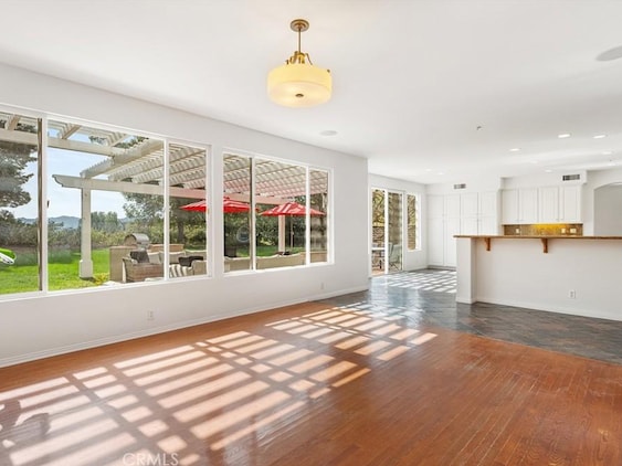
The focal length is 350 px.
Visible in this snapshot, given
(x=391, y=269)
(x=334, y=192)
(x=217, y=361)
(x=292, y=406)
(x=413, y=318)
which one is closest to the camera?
(x=292, y=406)

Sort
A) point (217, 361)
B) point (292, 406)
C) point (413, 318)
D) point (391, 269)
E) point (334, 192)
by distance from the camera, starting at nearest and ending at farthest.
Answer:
point (292, 406) < point (217, 361) < point (413, 318) < point (334, 192) < point (391, 269)

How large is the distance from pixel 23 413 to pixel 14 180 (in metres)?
2.38

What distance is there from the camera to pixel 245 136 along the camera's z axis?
224 inches

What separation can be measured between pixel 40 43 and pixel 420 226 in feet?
35.6

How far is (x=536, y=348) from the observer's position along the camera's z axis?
160 inches

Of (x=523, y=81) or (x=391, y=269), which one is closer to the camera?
(x=523, y=81)

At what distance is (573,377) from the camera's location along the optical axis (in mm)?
3282

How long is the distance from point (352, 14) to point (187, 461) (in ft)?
10.7

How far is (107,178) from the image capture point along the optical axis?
4.32m

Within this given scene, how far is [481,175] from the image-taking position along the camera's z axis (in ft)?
34.2

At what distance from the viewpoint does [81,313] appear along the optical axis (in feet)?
12.8

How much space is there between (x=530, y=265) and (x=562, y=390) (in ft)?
11.7

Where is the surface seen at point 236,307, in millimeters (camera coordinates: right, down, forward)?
(-1169, 1174, 5488)

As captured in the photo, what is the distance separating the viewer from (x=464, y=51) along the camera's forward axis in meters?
3.28

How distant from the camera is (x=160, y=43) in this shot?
3.08 m

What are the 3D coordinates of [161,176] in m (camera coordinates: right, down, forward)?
(-2.07, -0.79, 4.80)

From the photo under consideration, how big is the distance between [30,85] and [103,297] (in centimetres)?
241

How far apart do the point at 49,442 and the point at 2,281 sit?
7.11 ft

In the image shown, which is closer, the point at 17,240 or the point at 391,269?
the point at 17,240

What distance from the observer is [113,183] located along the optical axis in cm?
436

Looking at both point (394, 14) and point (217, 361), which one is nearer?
point (394, 14)

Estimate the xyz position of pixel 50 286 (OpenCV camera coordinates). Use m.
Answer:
(-2.90, 0.60, 3.81)
